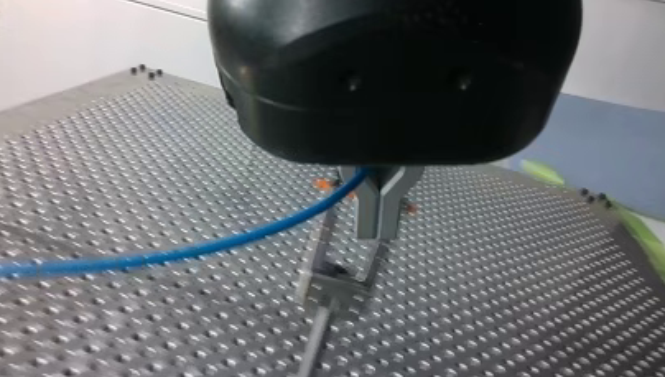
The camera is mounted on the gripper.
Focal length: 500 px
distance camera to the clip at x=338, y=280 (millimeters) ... 218
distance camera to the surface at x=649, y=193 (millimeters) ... 996
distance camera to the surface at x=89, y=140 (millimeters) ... 563
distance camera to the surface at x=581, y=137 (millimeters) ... 1142
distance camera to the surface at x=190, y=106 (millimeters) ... 749
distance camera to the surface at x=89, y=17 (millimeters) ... 1312
